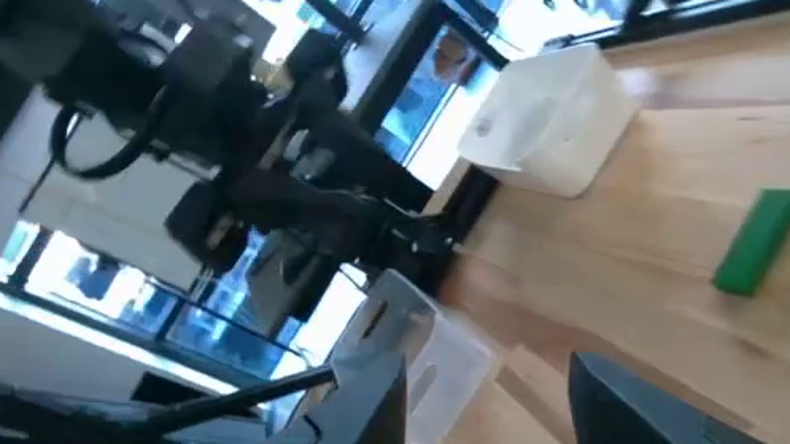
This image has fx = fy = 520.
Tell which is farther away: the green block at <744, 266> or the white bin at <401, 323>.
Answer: the white bin
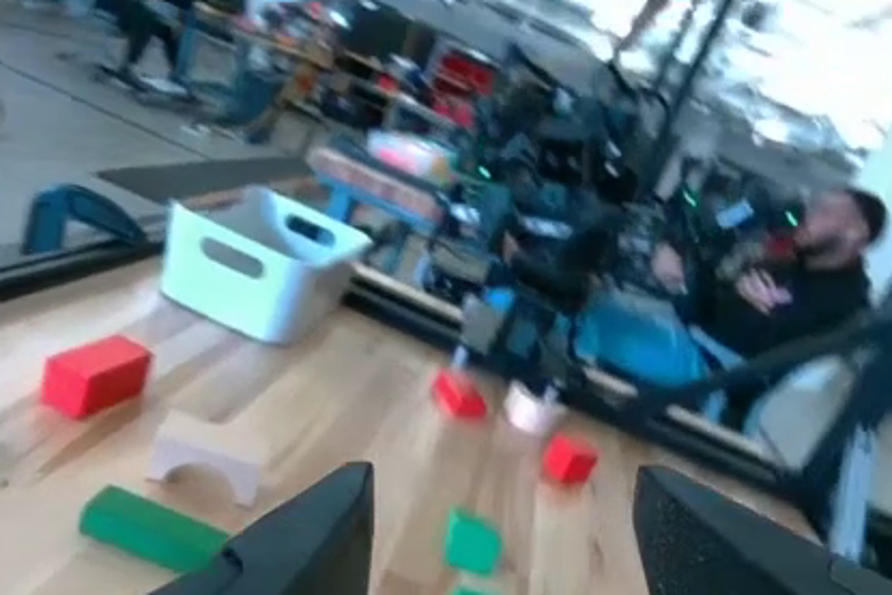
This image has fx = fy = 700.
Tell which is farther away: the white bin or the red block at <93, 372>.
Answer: the white bin
